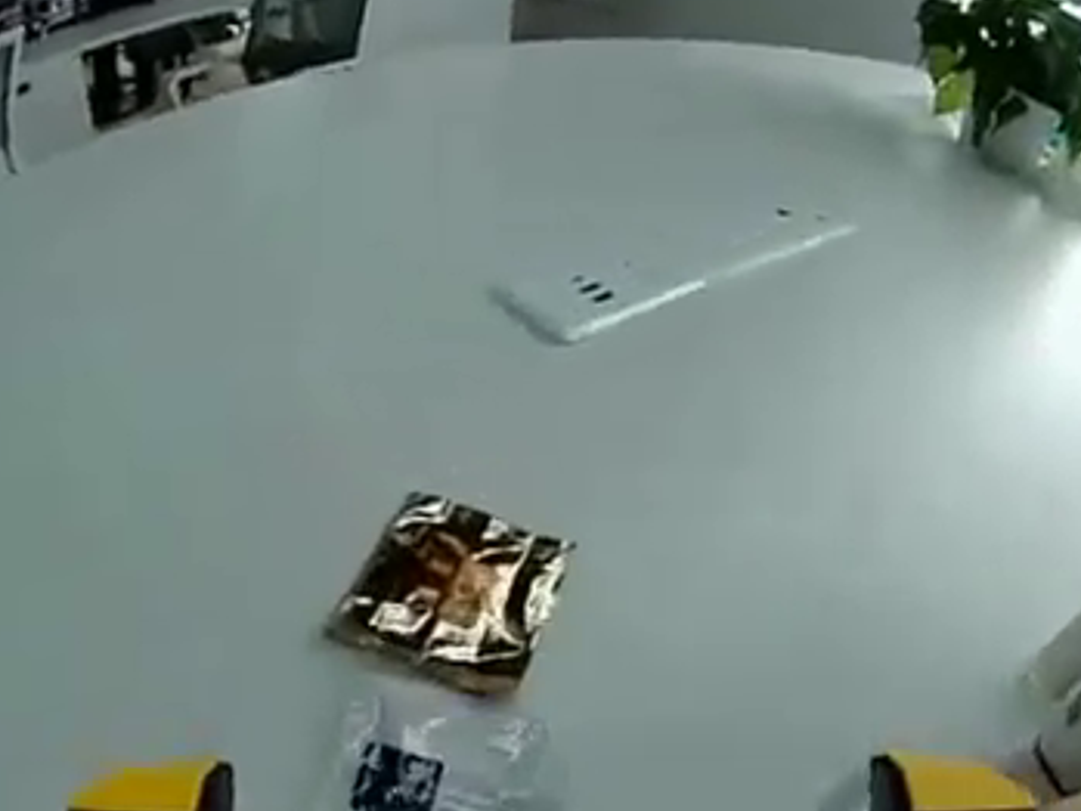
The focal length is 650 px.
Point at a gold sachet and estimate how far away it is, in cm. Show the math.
Pixel: (456, 589)
Edges: (369, 555), (540, 628)
Apparent span = √((540 − 369)² + (628 − 555)²) = 186 px
True span ≈ 6.0 cm
Depth = focal length × true span / apparent span = 650 × 6.0 / 186 = 21.0 cm
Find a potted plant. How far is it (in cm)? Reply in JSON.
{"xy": [1036, 63], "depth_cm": 55.6}
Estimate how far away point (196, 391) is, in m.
0.26
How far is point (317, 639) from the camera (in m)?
0.19
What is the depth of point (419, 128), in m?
0.49
